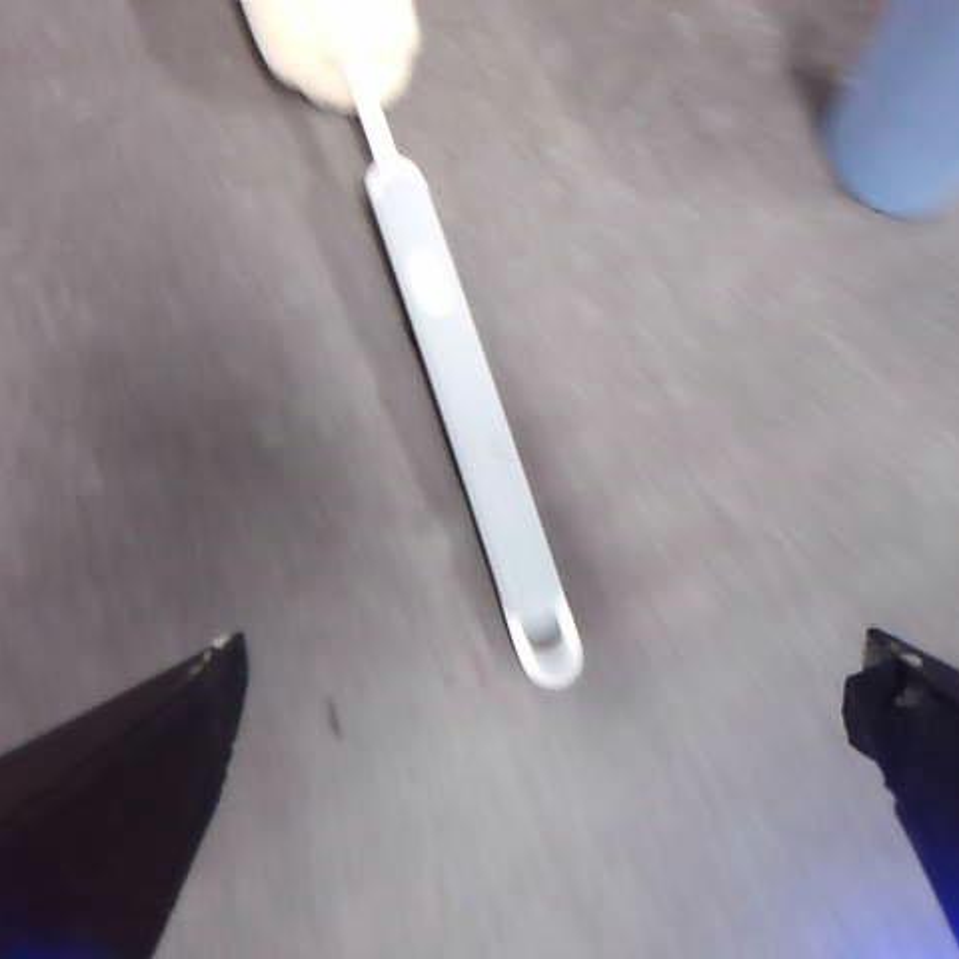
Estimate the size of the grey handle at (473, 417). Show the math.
True span ≈ 17.7 cm
Opposite edges: (389, 159), (560, 685)
Span in the image = √((560 − 389)² + (685 − 159)²) = 553 px
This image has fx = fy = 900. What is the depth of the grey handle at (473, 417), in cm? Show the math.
Depth = focal length × true span / span in the image = 900 × 17.7 / 553 = 28.8 cm
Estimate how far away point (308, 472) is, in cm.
27.5
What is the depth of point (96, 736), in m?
0.08
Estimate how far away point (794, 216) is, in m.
0.35
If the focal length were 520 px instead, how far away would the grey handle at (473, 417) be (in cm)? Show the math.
Depth = focal length × true span / span in the image = 520 × 17.7 / 553 = 16.6 cm
